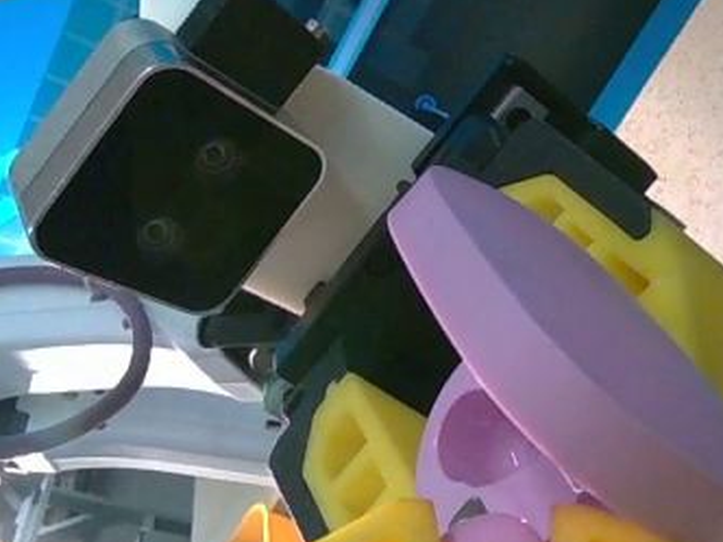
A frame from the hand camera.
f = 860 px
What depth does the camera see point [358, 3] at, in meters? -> About 0.676m.
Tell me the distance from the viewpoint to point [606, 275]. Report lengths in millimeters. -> About 102mm.
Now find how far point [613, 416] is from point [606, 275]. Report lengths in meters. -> About 0.033m.
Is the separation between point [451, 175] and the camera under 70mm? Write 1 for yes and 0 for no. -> 0
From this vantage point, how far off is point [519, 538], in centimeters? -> About 8.8cm.
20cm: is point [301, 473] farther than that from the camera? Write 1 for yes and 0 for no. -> 0
